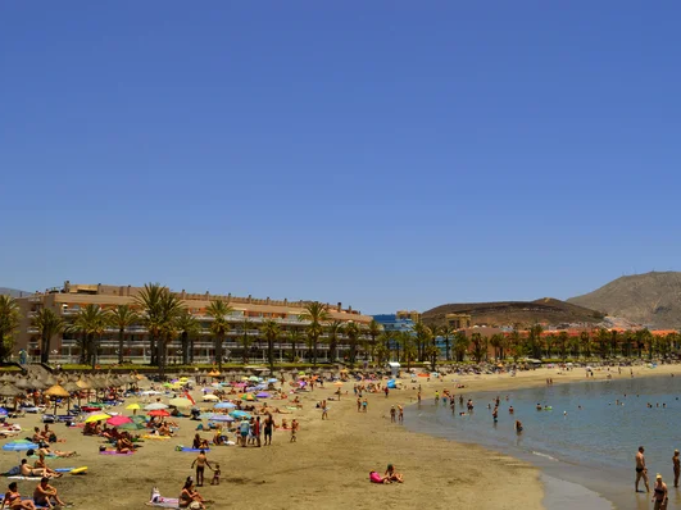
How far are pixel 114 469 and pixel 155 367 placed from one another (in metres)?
54.7

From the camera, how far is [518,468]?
1150 inches

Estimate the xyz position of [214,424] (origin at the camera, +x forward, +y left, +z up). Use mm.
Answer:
(37400, 6900, -9341)

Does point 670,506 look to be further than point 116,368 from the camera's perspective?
No

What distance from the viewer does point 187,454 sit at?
2777 centimetres

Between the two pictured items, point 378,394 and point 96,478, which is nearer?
point 96,478

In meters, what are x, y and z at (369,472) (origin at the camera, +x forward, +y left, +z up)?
(25.78, -1.12, -8.26)

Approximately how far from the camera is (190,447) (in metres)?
29.1

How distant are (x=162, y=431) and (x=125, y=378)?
88.2 ft

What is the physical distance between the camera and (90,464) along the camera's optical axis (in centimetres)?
2438

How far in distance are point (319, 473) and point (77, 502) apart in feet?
30.6

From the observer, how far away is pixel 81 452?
87.5ft

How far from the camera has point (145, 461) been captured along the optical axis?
83.8 feet

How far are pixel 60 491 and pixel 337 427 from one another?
24.4 m

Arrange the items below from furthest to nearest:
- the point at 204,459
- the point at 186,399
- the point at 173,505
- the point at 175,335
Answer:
the point at 175,335 → the point at 186,399 → the point at 204,459 → the point at 173,505

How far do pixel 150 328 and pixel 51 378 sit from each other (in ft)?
72.4

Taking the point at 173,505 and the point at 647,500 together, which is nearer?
the point at 173,505

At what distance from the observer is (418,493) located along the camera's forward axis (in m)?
22.2

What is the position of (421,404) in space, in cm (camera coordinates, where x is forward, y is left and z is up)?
(6478, -772, -1428)

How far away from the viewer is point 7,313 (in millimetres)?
70179

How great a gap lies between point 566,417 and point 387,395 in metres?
21.1

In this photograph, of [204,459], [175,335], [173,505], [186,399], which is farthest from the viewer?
[175,335]

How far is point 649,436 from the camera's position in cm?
4298
